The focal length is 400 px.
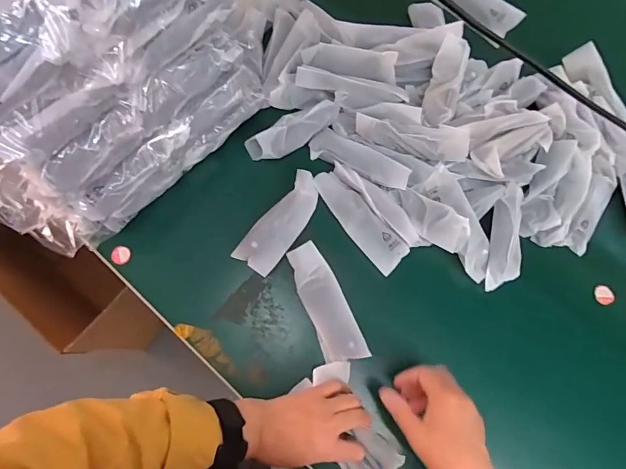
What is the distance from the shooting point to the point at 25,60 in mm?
300

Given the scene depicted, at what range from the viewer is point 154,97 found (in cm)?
42.0

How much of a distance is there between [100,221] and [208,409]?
24.9cm

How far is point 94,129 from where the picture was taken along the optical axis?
397 mm

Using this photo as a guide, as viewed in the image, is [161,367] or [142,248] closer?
[142,248]

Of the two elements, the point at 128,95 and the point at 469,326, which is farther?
the point at 469,326

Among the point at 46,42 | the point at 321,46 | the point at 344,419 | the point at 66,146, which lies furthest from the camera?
the point at 321,46

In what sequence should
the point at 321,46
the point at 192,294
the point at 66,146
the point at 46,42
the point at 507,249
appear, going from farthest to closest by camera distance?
1. the point at 192,294
2. the point at 321,46
3. the point at 507,249
4. the point at 66,146
5. the point at 46,42

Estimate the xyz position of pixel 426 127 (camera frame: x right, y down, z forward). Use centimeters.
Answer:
(14.8, -13.9, 52.5)

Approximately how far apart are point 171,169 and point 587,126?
561 mm

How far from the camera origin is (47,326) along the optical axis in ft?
4.156

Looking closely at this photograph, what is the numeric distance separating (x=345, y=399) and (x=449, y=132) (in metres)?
0.352

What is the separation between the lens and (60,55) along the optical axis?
308 mm

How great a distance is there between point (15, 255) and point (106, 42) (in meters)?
1.083

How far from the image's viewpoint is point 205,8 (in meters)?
0.401

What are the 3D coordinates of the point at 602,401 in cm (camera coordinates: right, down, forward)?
(39.1, 22.6, 54.4)

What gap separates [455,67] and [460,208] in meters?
0.205

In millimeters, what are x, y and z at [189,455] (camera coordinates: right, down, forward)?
(-109, 195, 354)

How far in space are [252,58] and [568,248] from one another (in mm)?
518

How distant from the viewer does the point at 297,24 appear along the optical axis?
0.591 m

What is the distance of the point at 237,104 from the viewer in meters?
0.516

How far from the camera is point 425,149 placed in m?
0.531

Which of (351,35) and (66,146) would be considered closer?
(66,146)
